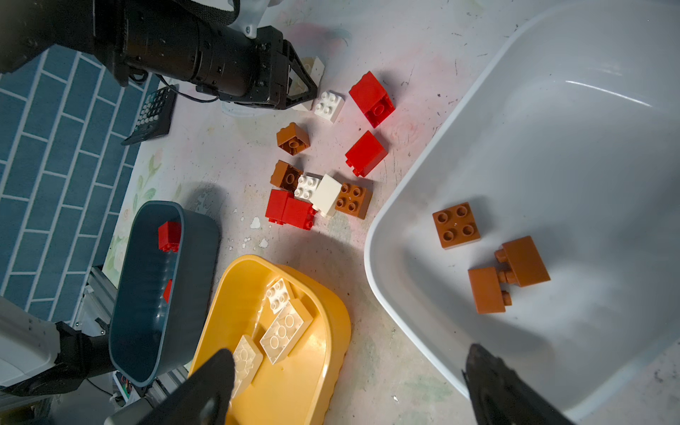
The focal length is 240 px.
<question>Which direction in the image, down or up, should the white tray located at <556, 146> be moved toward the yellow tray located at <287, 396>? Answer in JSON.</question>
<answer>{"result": "down"}</answer>
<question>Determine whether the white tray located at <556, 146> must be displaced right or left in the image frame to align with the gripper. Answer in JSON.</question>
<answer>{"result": "left"}</answer>
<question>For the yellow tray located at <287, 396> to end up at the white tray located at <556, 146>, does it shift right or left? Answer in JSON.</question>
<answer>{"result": "right"}</answer>
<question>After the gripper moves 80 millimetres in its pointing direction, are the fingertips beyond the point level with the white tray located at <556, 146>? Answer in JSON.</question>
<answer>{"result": false}</answer>
